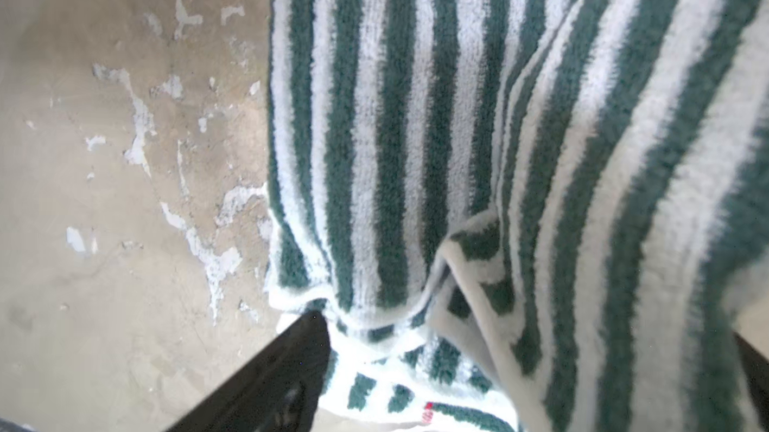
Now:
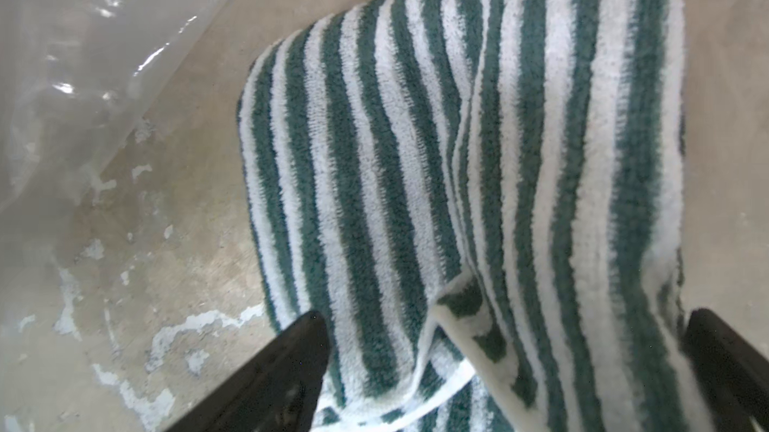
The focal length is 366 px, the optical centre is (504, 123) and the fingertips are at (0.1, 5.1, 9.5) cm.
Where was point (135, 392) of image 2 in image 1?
[201, 242]
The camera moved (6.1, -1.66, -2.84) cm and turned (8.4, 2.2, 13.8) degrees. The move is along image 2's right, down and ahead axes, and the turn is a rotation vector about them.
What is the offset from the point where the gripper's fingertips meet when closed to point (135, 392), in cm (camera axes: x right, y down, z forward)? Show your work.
In image 1: (201, 242)
Lens distortion: small
Without the rotation = (201, 242) rotated by (-8.4, -2.2, -13.8) degrees = (200, 391)
Shift in x = 200 − 135 = 65 px
Pixels from centre = 200 − 504 = -304 px
Depth = (focal length × move right − pixels from centre × move ahead) / shift = (366 × 6.1 − (-304) × (-2.84)) / 65 = (2232.6 − 863.36) / 65 = 1369.24 / 65 = 21.1 cm
Right of the camera ≈ -21.4 cm
Down from the camera ≈ 14.6 cm
Offset = (right, down, depth) − fingertips = (-21.4, 14.6, 21.1) − (0.1, 5.1, 9.5) = (-21.5, 9.5, 11.6) cm
Would closing now pinch that exact spot? no
